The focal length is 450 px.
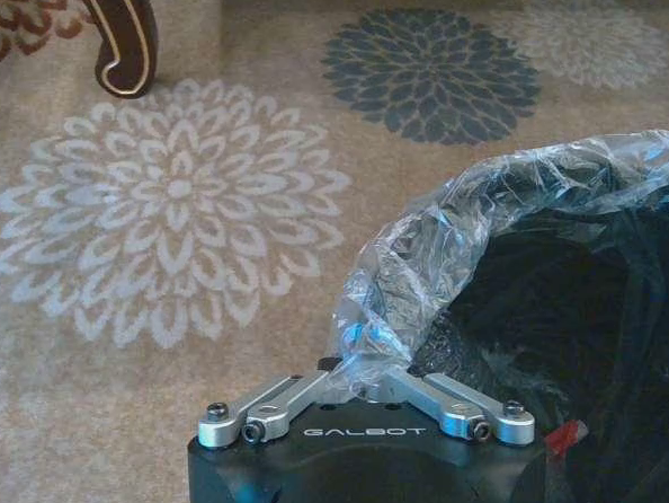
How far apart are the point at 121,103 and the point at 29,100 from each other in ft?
0.436

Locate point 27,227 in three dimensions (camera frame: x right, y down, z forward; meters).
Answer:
(-0.382, -0.030, 0.543)

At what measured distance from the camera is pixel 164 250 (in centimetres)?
54.1

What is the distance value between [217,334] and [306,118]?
0.365m

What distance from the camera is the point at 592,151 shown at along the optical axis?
0.659ft

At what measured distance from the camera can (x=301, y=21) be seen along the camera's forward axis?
824mm

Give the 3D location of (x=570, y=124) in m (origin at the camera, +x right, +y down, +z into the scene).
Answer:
(0.383, -0.206, 0.728)

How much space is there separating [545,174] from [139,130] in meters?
0.602

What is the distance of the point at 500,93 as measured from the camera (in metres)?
0.758

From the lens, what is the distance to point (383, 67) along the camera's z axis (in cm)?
77.1

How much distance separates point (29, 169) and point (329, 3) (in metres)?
0.608

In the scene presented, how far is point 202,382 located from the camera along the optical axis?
1.506 ft

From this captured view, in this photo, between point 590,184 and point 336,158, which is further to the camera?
point 336,158

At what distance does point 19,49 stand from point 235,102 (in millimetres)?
374

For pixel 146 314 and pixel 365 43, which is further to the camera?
pixel 365 43

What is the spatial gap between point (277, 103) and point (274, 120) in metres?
0.039

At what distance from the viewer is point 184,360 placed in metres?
0.470

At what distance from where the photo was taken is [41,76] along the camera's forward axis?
2.269ft

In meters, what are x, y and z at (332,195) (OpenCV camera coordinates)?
(-0.002, -0.076, 0.608)

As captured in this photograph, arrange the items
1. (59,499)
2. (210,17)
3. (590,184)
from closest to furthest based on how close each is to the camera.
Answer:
(590,184) < (59,499) < (210,17)

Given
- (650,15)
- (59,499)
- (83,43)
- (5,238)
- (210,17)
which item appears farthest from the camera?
(650,15)

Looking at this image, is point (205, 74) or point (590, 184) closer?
point (590, 184)

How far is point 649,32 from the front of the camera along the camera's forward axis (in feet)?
2.938
